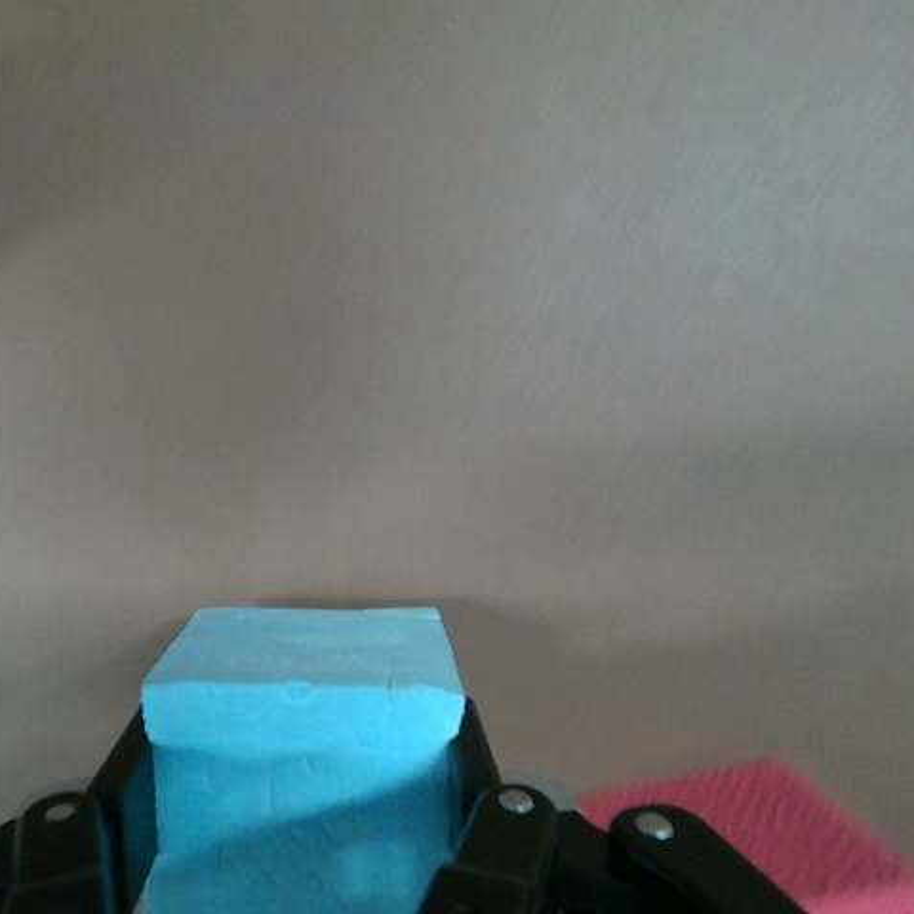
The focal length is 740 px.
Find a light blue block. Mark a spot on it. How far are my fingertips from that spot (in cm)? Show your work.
Where the fingertips would meet: at (308, 728), depth ≈ 16.4 cm
Light blue block: at (303, 724), depth ≈ 13.1 cm
Ahead = object depth − fingertip depth = 13.1 − 16.4 = -3.3 cm
Right of the fingertips ≈ 0.1 cm
Down from the fingertips ≈ -1.2 cm
Distance = √(ahead² + right² + down²) = √((-3.3)² + 0.1² + (-1.2)²) = 3.5 cm
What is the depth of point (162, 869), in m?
0.135
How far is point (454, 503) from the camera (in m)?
0.210
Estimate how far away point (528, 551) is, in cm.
20.9
